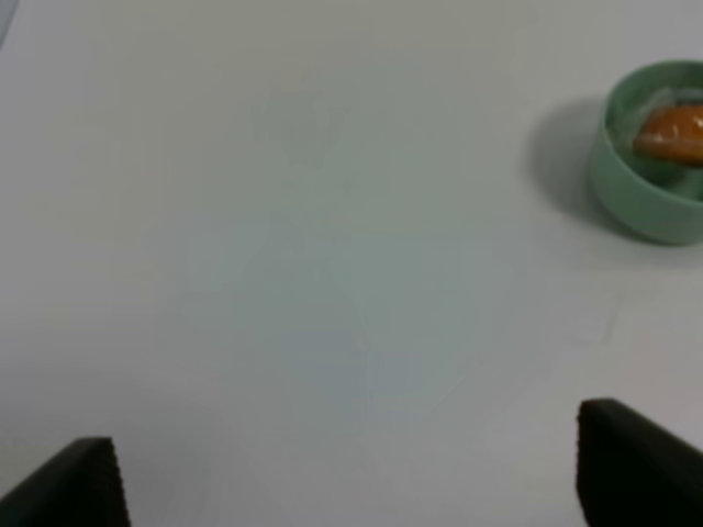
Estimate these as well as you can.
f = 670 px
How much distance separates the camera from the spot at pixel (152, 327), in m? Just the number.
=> 0.395
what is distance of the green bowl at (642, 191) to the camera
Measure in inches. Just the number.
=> 15.3
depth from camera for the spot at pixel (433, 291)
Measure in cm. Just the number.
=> 40.4
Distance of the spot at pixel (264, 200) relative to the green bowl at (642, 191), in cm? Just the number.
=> 23.2
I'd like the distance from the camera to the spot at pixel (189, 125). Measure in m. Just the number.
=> 0.480
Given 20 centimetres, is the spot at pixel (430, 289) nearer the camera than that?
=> no
